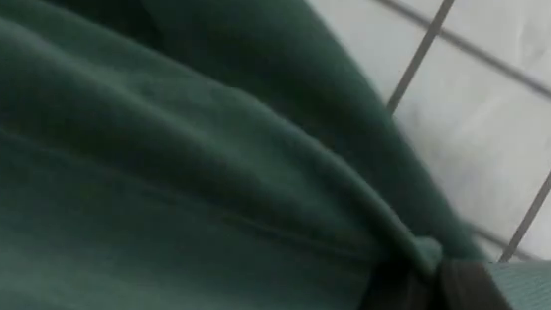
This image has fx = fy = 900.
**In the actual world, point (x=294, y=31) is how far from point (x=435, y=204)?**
5.7 cm.

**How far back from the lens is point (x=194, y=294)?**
21.6 cm.

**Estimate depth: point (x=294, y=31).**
21.2 cm.

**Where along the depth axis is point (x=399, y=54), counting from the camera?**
22.1 cm.

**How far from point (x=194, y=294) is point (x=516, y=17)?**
10.3 cm.

